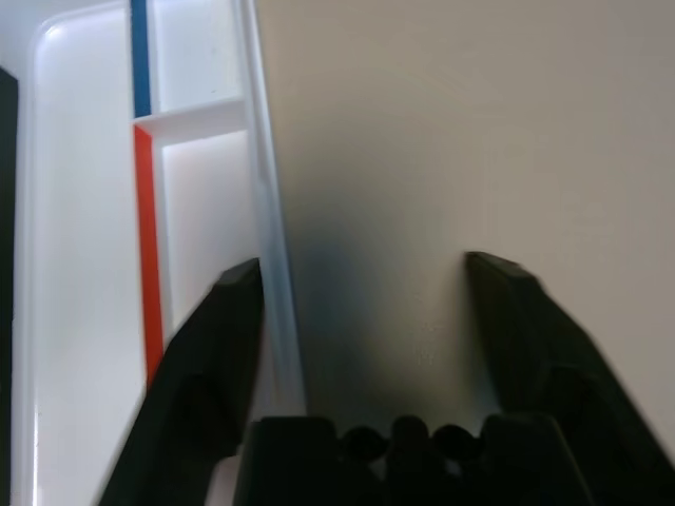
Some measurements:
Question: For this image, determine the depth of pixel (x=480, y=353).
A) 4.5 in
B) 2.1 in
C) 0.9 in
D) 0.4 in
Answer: A)

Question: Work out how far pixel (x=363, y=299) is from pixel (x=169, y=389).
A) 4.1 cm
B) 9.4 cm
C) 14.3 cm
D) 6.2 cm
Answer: D)

